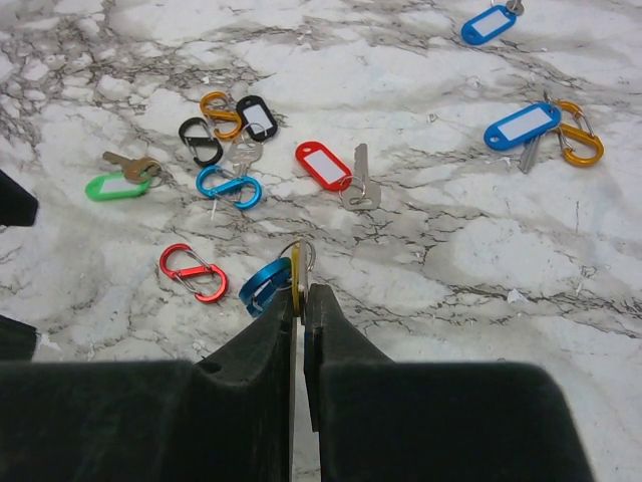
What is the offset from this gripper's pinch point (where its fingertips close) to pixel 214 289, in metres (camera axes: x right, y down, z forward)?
(-0.059, 0.010, 0.090)

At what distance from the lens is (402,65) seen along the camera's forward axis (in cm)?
29.9

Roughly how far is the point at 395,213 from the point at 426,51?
0.477ft

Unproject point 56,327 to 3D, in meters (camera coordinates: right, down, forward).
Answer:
(-0.165, 0.053, 0.243)

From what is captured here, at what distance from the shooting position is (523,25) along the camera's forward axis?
301 millimetres

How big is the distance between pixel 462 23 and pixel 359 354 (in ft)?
1.052

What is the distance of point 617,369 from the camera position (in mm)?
191

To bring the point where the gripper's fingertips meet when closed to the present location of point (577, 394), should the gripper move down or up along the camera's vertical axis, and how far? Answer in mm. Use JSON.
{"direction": "down", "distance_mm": 55}

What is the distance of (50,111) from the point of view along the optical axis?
1.088 feet

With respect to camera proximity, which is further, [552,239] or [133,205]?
[133,205]

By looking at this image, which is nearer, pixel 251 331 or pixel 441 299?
pixel 251 331

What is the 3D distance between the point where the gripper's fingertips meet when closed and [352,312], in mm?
79

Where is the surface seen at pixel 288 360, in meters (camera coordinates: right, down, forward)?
(-0.007, 0.025, 0.085)

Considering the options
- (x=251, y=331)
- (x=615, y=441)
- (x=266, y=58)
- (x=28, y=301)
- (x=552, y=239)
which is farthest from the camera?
(x=266, y=58)

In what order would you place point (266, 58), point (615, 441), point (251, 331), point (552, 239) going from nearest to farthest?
point (251, 331) → point (615, 441) → point (552, 239) → point (266, 58)

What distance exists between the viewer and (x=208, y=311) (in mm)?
234

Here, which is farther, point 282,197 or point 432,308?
point 282,197

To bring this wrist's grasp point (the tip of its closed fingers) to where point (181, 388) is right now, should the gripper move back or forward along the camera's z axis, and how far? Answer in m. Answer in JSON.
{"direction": "back", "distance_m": 0.117}

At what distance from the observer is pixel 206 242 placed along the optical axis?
25.5cm

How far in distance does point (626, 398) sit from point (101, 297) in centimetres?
29.3

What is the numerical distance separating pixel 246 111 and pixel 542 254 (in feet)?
0.731

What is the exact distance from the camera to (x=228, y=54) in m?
0.332

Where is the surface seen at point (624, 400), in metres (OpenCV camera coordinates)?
(0.143, 0.075, 0.185)

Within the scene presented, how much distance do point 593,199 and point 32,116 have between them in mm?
428

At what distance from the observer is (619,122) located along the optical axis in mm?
252

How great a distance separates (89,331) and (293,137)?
18.3 centimetres

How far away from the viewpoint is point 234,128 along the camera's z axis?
0.294 m
